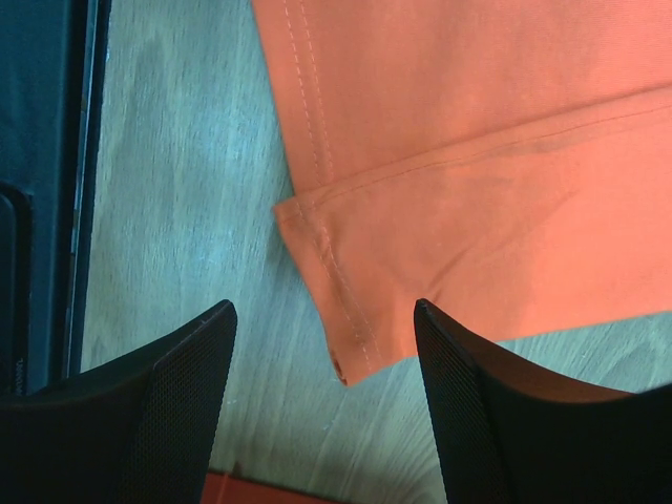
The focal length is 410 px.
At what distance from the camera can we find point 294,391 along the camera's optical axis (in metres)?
0.202

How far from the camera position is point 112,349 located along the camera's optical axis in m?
0.193

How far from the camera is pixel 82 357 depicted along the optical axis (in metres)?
0.196

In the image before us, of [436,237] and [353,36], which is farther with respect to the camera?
[436,237]

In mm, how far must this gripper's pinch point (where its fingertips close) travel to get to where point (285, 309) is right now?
41

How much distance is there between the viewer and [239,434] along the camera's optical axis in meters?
0.211

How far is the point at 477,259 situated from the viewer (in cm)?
17.7

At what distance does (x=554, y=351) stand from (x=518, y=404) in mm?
154

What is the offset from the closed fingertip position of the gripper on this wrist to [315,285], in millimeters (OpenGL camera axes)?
(-4, 6, -29)

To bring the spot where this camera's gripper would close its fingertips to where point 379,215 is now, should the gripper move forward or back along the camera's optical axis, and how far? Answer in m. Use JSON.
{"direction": "forward", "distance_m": 0.021}

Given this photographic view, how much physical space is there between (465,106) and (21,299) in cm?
20.7

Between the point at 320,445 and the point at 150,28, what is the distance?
0.202 meters

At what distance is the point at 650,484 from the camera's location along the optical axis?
0.132ft

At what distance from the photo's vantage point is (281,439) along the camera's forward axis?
21.3cm

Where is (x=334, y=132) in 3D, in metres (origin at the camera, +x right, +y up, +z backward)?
(-0.002, 0.047, -0.158)

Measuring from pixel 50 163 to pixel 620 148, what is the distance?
22.6cm

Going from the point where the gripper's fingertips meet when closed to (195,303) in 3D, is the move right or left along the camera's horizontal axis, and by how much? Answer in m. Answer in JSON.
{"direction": "left", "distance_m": 0.058}

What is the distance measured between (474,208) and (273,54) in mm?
98

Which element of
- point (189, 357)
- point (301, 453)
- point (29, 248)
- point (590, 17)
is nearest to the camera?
point (189, 357)

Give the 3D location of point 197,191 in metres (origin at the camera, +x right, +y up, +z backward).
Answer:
(-0.057, 0.025, -0.167)

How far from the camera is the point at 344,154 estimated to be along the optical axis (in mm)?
161

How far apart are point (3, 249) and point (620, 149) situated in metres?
0.254

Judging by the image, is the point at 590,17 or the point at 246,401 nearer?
the point at 590,17

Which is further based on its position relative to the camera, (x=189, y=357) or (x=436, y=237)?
(x=436, y=237)

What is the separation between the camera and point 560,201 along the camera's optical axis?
16.8 cm

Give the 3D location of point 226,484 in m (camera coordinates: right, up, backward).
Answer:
(-0.059, -0.121, -0.215)

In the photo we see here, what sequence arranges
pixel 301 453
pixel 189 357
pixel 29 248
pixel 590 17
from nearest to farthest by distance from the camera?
pixel 189 357
pixel 590 17
pixel 29 248
pixel 301 453
